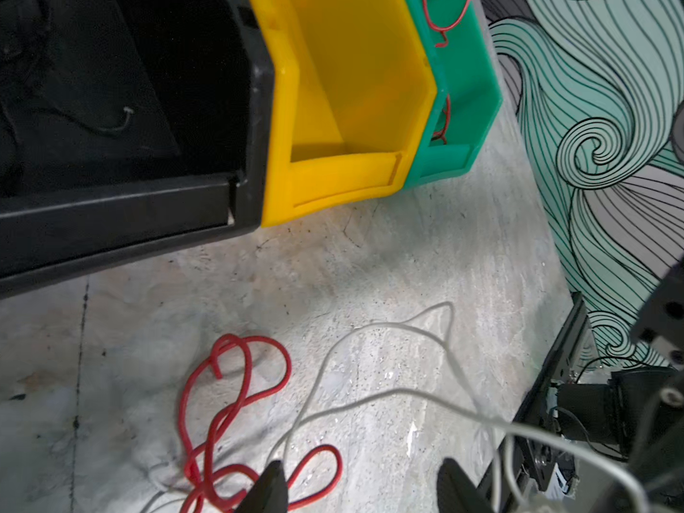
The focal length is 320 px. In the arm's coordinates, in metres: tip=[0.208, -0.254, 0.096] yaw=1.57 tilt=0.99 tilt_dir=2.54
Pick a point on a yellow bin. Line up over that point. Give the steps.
Yellow bin: pixel (354, 94)
Spot straight below the gripper: (238, 443)
Offset right in the picture ~ 0.049 m
Offset up in the picture ~ 0.211 m
Picture right, in the arm's axes = (cos(yaw), sin(yaw)) = (cos(1.57), sin(1.57)) = (0.001, 1.000)
Picture up, in the arm's axes = (-sin(yaw), cos(yaw)) = (-1.000, 0.001)
Move = offset right * picture right + offset up * picture up = 0.049 * (0.001, 1.000) + 0.211 * (-1.000, 0.001) = (-0.211, 0.049) m
New position = tip + move = (0.208, -0.254) + (-0.211, 0.049) = (-0.003, -0.205) m
Length of the move = sqrt((-0.211)**2 + 0.049**2) = 0.217 m
Lined up before moving (within 0.02 m)? 0.217 >= 0.02, so no
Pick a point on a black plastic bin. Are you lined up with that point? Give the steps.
Black plastic bin: pixel (92, 106)
Spot straight below the gripper: (238, 443)
Offset right in the picture ~ -0.081 m
Offset up in the picture ~ 0.134 m
Picture right, in the arm's axes = (cos(yaw), sin(yaw)) = (cos(1.57), sin(1.57)) = (0.001, 1.000)
Picture up, in the arm's axes = (-sin(yaw), cos(yaw)) = (-1.000, 0.001)
Move = offset right * picture right + offset up * picture up = -0.081 * (0.001, 1.000) + 0.134 * (-1.000, 0.001) = (-0.134, -0.081) m
New position = tip + move = (0.208, -0.254) + (-0.134, -0.081) = (0.074, -0.335) m
Length of the move = sqrt((-0.134)**2 + (-0.081)**2) = 0.157 m
Lined up (within 0.02 m)? 0.157 >= 0.02, so no
